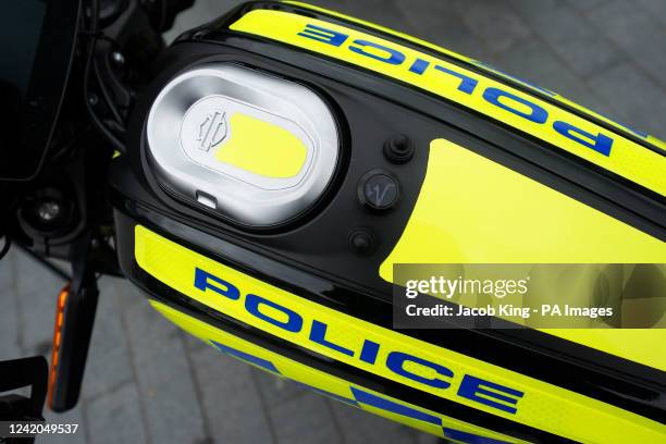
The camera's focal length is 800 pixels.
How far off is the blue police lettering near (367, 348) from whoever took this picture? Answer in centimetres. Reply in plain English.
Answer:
The blue police lettering near (367, 348) sits about 59.5 cm away.
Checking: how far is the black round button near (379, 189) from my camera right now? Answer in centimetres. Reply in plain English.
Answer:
That's 58.4 cm.
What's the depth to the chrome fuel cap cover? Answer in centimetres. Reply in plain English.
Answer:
About 60.2 cm.
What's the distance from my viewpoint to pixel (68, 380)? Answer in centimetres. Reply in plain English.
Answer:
Maybe 73.5 cm.
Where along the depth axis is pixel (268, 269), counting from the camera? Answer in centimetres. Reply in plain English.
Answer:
Roughly 59.9 cm.
